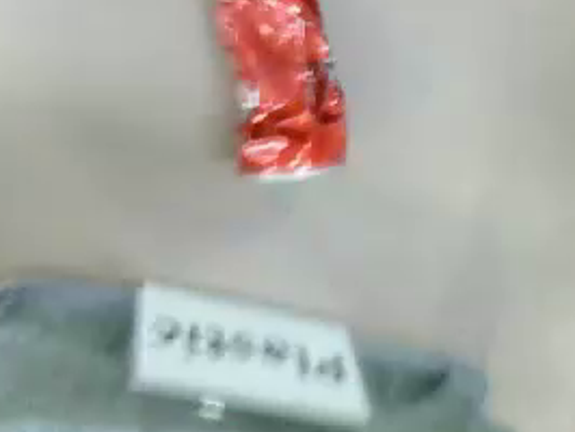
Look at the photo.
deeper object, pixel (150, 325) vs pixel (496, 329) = Pixel (496, 329)
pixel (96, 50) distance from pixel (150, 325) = 13 cm
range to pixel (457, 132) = 40 cm
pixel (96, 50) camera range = 35 cm
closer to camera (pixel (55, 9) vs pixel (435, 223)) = Pixel (55, 9)
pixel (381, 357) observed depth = 42 cm
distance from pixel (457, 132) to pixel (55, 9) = 21 cm
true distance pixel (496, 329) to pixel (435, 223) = 8 cm
